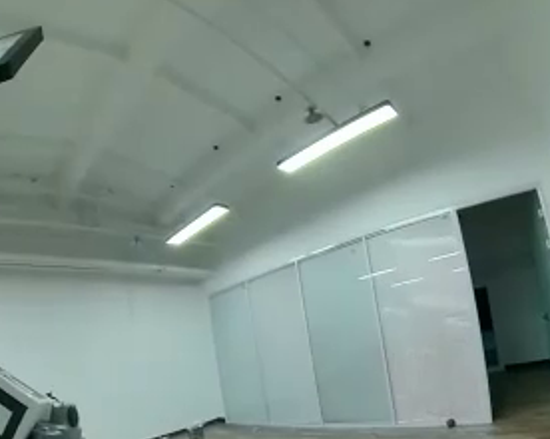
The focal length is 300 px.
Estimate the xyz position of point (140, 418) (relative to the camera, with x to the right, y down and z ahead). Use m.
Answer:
(-2.249, 2.807, 3.945)

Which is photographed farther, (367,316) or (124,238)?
(124,238)

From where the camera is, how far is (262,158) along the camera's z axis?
13.495 ft

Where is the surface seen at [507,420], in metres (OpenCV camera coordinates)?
(2.275, 1.823, 1.942)

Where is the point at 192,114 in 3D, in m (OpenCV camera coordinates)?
(-0.931, -1.193, 3.647)

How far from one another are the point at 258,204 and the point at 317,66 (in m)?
2.468

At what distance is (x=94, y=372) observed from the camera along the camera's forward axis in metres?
3.950

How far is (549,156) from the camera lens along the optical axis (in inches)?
94.48

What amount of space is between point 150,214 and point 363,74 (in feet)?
12.478

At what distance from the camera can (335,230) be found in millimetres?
3956

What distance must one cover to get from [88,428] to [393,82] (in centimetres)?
575.4

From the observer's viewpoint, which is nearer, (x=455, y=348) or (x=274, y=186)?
(x=455, y=348)

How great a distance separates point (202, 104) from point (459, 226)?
3032 mm

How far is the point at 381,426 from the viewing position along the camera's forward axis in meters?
2.775

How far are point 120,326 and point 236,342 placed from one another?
188.6 centimetres

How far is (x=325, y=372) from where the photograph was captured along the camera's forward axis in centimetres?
350.9

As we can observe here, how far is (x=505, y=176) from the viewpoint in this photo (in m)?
2.678

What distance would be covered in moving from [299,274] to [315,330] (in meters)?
0.821

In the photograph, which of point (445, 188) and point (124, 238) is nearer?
point (445, 188)

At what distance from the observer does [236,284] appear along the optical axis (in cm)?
510.8

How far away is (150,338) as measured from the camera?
472.9 cm
